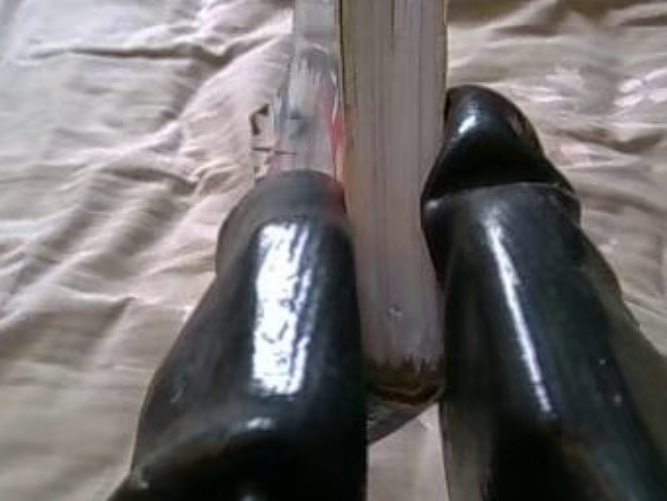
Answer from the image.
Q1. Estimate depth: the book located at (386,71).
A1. Approx. 7.9cm.

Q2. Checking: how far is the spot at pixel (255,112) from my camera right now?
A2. Approx. 50.6cm.

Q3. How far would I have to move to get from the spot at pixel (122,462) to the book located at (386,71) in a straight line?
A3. Approx. 29.6cm.

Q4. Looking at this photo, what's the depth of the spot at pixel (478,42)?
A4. Approx. 56.4cm.

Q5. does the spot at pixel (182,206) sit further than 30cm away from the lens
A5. Yes.

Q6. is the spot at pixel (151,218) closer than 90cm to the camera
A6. Yes.

